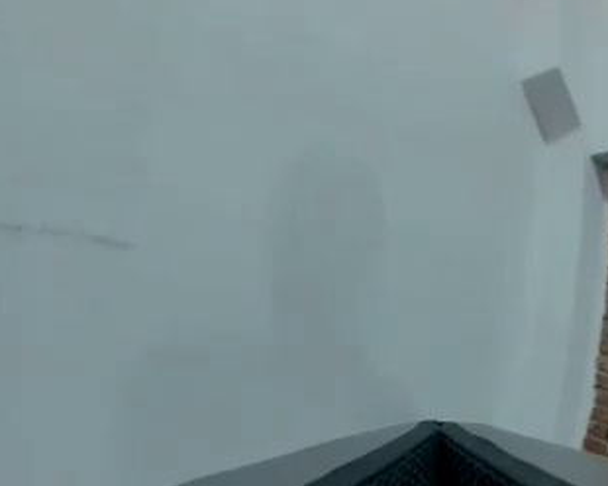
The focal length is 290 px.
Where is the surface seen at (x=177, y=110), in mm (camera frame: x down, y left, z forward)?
(-213, 216, 500)

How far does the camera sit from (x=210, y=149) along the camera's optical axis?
1.679ft

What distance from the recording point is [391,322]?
1.890 ft

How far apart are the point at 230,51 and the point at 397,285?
542 mm

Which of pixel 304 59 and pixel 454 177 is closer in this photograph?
pixel 304 59

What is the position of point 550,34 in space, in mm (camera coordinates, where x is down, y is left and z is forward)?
(-749, -716, 654)

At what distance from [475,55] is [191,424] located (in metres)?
1.087

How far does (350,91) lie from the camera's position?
0.579 m

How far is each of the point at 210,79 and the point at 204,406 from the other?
0.539m

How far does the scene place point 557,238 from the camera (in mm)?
650

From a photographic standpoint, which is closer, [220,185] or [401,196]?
[220,185]

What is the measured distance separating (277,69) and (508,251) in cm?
71.4

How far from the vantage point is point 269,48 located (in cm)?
54.1

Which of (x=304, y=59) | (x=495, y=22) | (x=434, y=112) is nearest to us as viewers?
(x=304, y=59)

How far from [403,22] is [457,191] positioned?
1.452 ft

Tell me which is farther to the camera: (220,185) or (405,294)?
(405,294)

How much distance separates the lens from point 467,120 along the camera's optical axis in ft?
2.171

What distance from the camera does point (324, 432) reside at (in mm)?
524

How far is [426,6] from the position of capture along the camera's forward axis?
25.48 inches

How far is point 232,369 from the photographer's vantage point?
1.632 ft

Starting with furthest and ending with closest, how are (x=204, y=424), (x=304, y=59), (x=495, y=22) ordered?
(x=495, y=22) → (x=304, y=59) → (x=204, y=424)

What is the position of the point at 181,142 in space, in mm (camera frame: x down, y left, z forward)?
(-160, 202, 500)

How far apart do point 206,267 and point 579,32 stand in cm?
137.5
